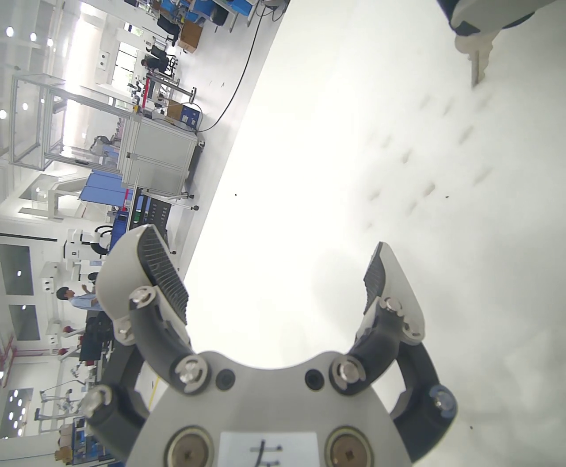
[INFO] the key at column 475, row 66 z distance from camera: 11 cm.
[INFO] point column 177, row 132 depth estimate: 260 cm.
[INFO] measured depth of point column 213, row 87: 282 cm.
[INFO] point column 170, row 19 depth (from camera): 463 cm.
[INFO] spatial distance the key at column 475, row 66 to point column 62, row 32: 731 cm.
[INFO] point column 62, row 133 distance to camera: 232 cm.
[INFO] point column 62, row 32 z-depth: 383 cm.
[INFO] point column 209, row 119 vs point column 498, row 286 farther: Point column 209, row 119.
